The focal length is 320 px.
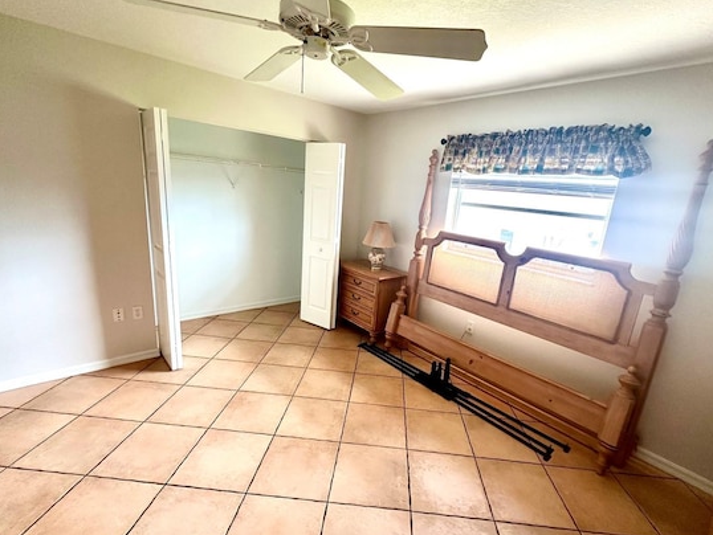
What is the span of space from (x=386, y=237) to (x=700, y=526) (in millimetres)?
2808

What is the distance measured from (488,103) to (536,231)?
114cm

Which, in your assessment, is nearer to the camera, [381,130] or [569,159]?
[569,159]

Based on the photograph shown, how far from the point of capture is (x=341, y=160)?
10.4 ft

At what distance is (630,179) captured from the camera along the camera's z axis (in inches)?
76.2

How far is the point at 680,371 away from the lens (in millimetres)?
1759

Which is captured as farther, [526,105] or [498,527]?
[526,105]

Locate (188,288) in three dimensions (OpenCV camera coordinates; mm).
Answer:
(-1821, 231, 3683)

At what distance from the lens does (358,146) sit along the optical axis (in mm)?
3820

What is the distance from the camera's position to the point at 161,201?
2.38 metres

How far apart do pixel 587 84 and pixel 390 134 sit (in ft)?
6.11

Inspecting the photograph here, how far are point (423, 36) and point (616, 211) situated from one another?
1751 mm

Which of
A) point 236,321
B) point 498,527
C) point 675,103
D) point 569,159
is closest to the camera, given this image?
point 498,527

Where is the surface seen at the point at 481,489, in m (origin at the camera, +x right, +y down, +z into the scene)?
(0.69, 1.20, 1.69)

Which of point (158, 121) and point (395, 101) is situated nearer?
point (158, 121)

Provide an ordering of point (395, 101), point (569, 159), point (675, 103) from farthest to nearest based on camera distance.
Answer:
point (395, 101), point (569, 159), point (675, 103)

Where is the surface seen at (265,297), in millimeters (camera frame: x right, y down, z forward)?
(-1152, 392, 4271)

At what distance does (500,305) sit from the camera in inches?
94.3

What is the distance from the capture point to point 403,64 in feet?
6.98

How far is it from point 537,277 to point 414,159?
1.74 m

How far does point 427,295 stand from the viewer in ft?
9.60

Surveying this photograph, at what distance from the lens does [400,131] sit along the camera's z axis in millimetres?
3409

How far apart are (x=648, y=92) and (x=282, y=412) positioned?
3.07 meters
